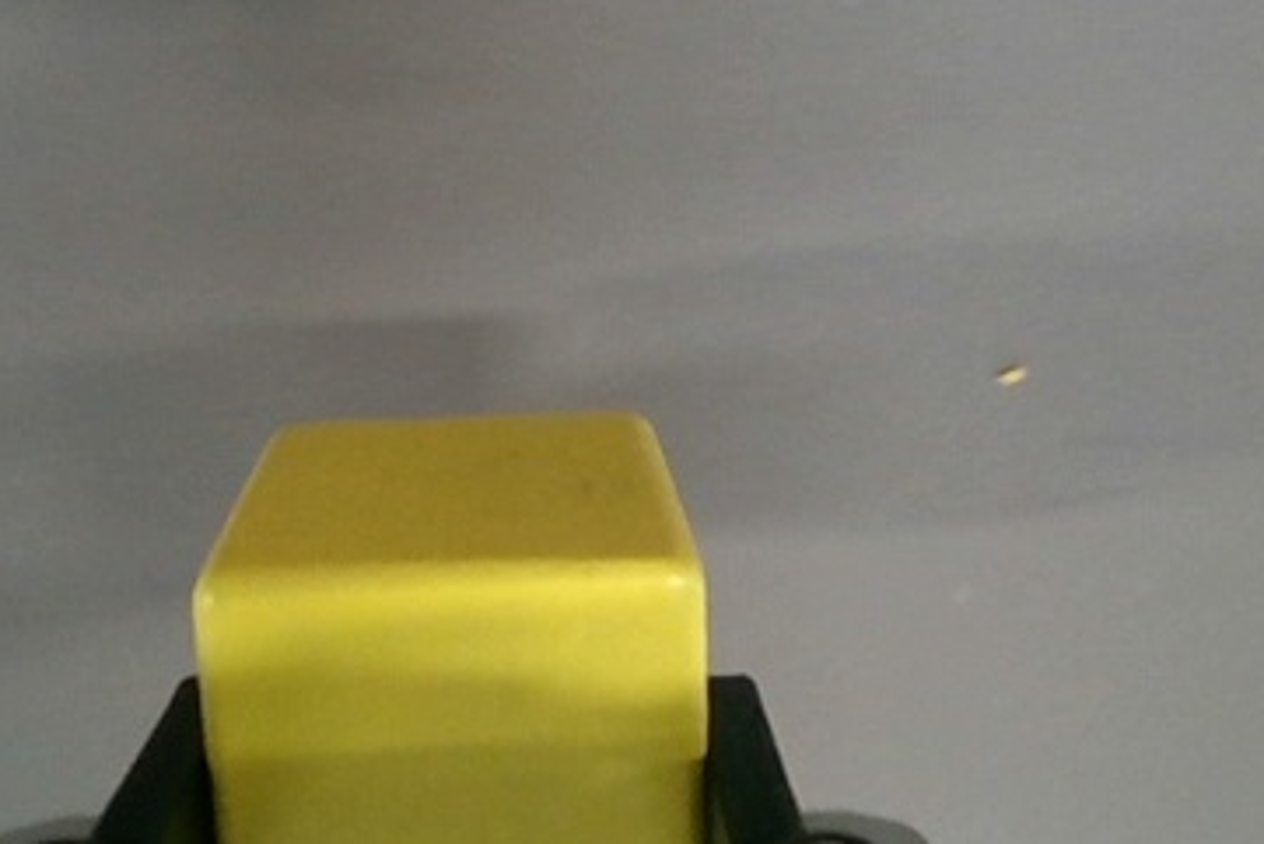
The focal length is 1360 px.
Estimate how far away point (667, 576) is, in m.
0.134
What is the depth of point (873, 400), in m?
0.235
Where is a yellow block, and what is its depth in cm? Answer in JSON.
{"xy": [446, 611], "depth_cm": 13.2}
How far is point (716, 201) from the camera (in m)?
0.221
